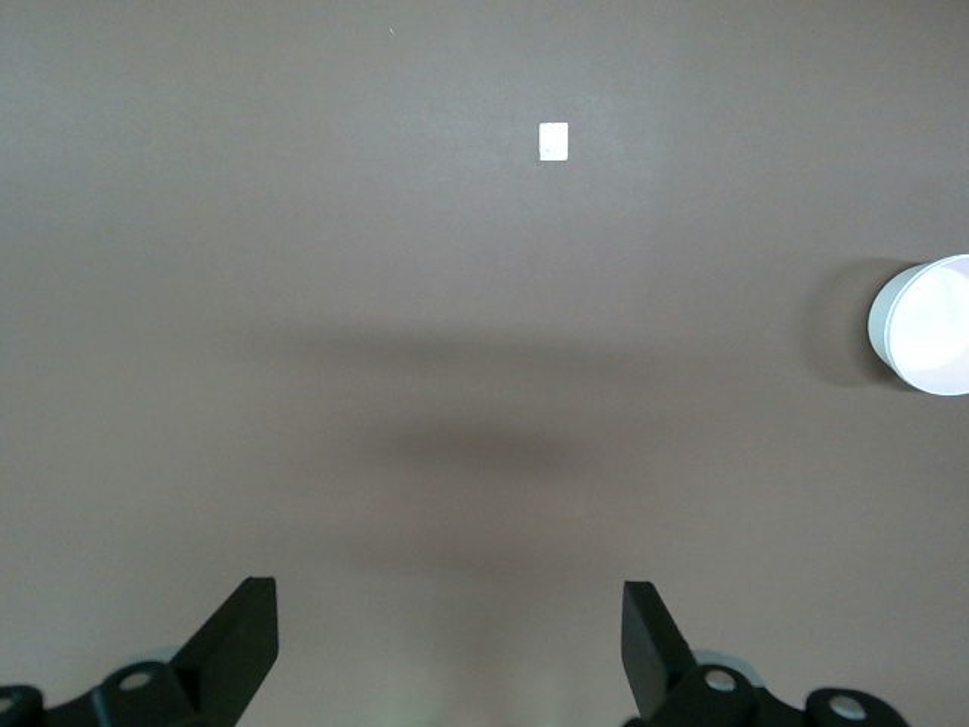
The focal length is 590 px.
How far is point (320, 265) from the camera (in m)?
0.525
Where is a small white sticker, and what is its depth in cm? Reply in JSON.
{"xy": [553, 141], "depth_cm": 49.4}
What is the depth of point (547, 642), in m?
0.627
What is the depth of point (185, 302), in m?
0.537
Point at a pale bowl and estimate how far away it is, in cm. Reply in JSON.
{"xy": [927, 326], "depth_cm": 51.1}
